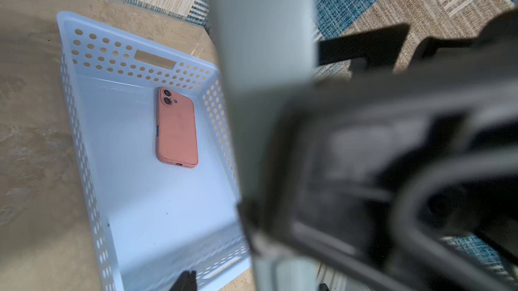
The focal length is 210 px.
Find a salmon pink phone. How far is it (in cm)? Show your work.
Pixel: (177, 128)
Edges: (156, 127), (196, 127)
Apparent span = 196 - 156 = 40 px
Physical span: about 7.4 cm
Distance = focal length * physical span / apparent span = 210 * 7.4 / 40 = 38.9 cm
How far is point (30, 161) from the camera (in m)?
0.22
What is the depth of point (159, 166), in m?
0.32
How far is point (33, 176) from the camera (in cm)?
22.1
